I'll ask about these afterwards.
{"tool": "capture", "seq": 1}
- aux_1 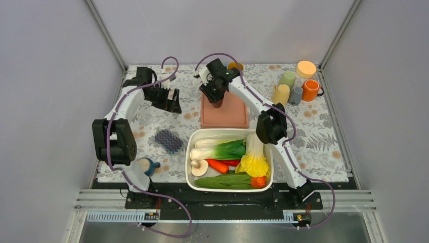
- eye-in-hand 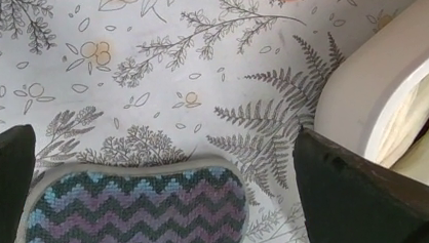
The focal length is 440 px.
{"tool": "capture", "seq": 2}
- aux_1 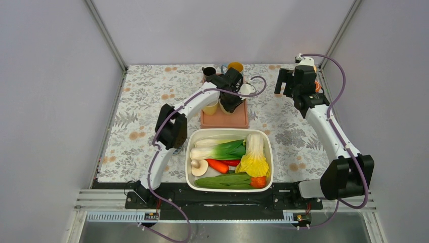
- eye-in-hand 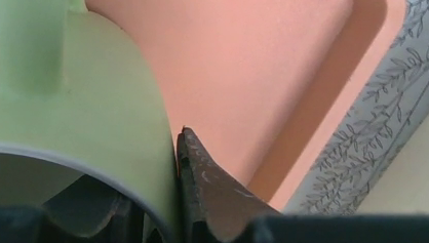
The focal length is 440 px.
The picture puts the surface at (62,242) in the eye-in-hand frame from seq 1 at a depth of 25.3 cm.
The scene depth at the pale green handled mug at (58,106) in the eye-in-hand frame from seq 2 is 9.5 cm.
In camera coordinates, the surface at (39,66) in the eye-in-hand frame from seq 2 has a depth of 9.0 cm.
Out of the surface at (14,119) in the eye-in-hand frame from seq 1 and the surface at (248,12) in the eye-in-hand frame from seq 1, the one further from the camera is the surface at (248,12) in the eye-in-hand frame from seq 1.
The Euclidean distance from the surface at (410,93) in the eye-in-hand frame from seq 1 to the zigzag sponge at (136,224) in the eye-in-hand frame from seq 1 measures 19.4 cm.
